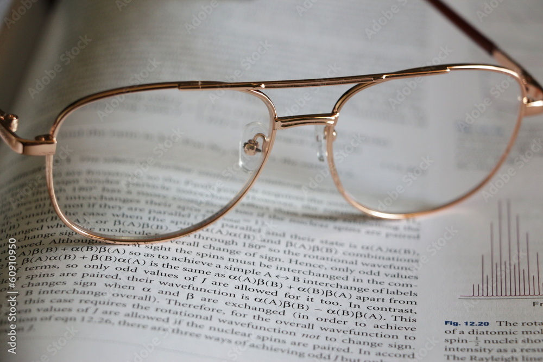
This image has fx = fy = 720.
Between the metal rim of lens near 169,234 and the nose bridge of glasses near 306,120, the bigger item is the metal rim of lens.
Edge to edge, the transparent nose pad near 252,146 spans 0.6 centimetres.
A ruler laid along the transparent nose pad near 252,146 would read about 1.3 centimetres.
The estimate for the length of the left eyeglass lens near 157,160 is 6.0 centimetres.
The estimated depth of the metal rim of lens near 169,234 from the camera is 17.8 centimetres.
